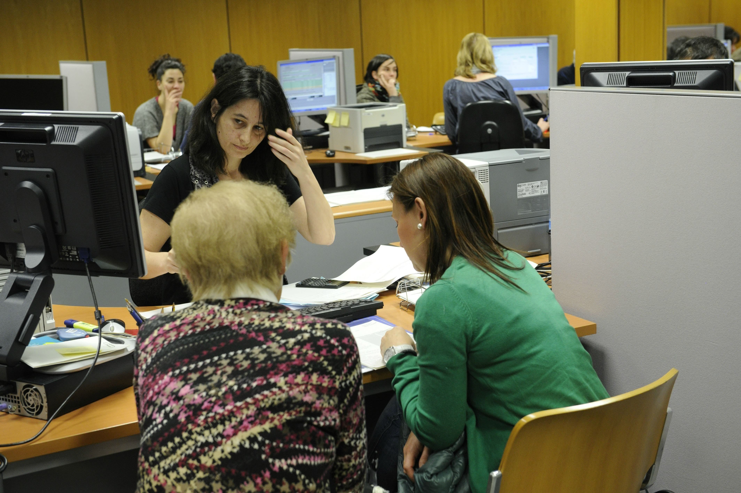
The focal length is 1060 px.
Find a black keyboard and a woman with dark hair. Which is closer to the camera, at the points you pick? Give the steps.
Black keyboard: at (344, 310), depth ≈ 287.5 cm
Woman with dark hair: at (469, 331), depth ≈ 233.4 cm
Depths: 233.4 < 287.5
Answer: woman with dark hair
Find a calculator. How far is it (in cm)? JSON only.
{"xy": [321, 283], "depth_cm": 317.0}
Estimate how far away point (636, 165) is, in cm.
268.9
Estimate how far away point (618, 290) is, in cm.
280.8
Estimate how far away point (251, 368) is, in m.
2.016
